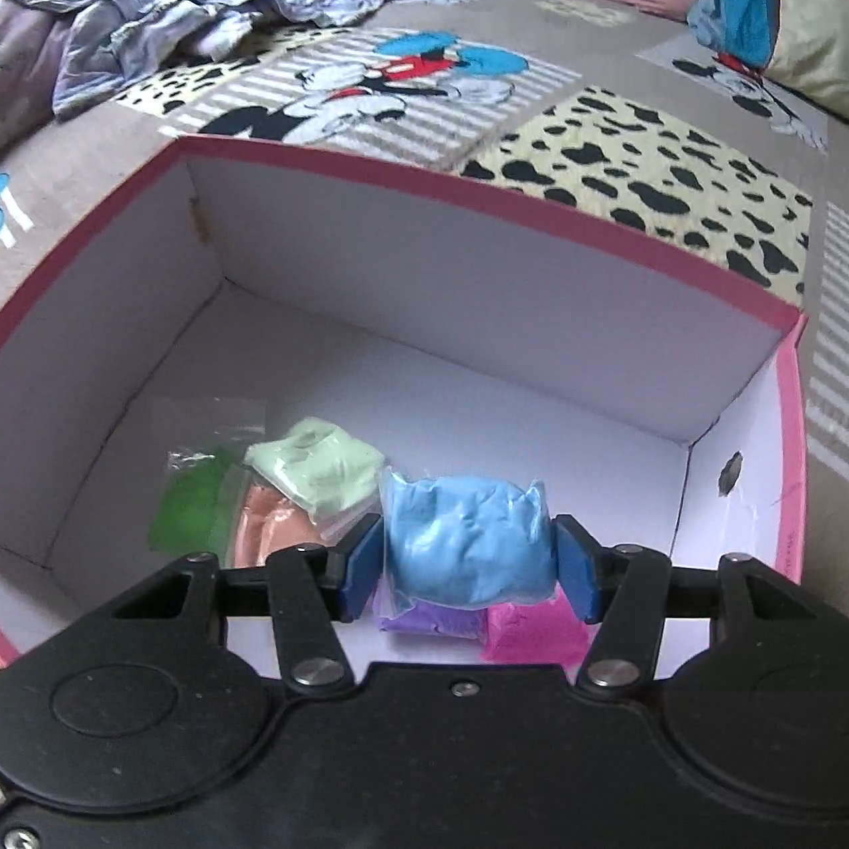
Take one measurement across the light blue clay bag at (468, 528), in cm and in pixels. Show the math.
True size ≈ 3.6 cm
Opposite edges: (464, 609), (472, 476)
Size in pixels = √((472 - 464)² + (609 - 476)²) = 133 px
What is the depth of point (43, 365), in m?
0.154
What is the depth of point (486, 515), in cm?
12.5
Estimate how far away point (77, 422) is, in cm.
18.4
